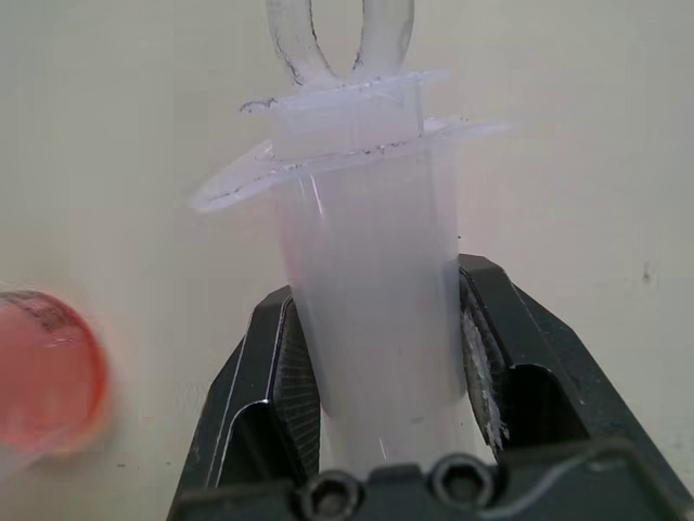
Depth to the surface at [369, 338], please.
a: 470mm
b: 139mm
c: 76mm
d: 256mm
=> c: 76mm
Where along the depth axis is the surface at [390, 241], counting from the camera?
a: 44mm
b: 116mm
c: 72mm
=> c: 72mm
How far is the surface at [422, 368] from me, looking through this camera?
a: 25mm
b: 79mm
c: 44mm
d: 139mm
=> b: 79mm
